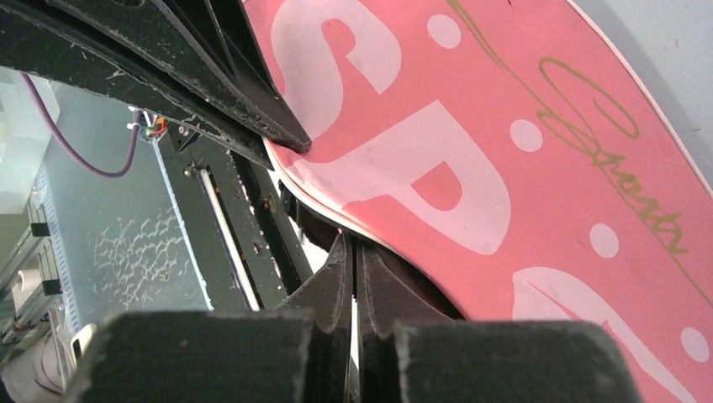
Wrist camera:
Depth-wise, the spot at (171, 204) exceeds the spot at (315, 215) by 36.6 centimeters.
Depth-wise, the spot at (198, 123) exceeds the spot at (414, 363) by 9.3 centimeters.
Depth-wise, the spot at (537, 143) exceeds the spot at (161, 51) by 10.2 centimeters.
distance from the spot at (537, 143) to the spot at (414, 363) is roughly 20.5 centimeters
